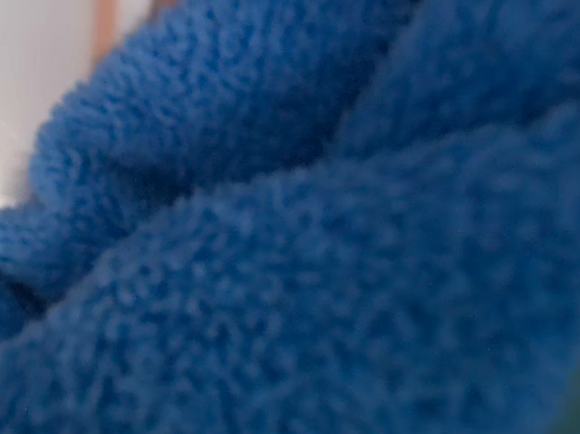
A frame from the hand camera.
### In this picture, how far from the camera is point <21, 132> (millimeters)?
Approx. 78 mm.

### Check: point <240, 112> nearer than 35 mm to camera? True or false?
False.

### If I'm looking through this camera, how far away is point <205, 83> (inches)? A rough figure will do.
Approx. 3 in.

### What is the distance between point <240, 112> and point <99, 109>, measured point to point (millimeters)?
Approx. 20 mm.

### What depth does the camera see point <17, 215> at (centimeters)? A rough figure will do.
Approx. 7 cm.

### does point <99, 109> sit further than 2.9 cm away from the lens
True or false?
True.

